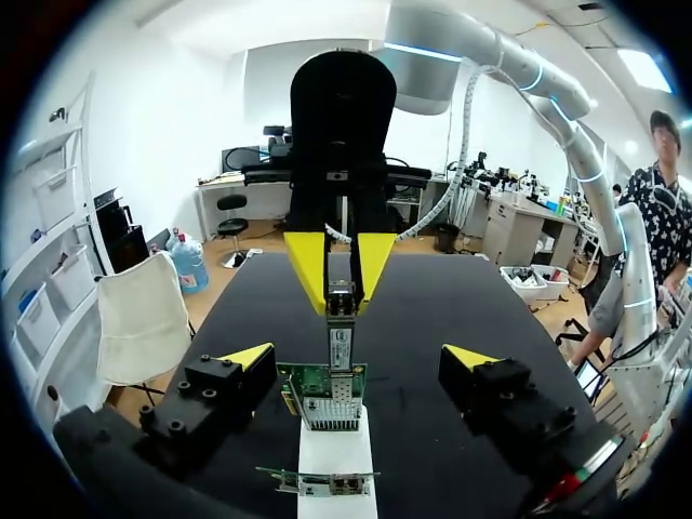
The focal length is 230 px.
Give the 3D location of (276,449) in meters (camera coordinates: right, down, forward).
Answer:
(-0.093, 0.213, 0.186)

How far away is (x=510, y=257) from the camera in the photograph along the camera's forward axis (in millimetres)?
1634

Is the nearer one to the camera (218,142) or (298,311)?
(298,311)

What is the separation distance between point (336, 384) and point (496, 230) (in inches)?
79.66

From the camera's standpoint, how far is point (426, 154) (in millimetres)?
2561

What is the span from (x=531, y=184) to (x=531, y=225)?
3.713ft

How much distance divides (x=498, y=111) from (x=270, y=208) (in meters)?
3.419

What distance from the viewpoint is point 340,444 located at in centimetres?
19.4

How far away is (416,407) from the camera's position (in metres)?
0.246

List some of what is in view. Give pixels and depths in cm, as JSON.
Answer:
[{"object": "optical module", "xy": [342, 344], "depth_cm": 12.7}, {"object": "end circuit card", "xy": [322, 380], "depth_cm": 15.0}, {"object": "network port", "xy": [343, 386], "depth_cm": 14.7}]

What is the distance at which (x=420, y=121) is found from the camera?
7.766 feet

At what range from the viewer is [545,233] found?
1703mm

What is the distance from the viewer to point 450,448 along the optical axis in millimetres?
188

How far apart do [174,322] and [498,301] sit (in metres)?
1.236

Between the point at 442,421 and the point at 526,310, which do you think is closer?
the point at 442,421

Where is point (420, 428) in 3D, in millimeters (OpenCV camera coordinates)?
(78, 201, 218)

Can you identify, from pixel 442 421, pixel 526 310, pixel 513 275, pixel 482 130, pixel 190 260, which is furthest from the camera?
pixel 482 130

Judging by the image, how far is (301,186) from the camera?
0.506 feet
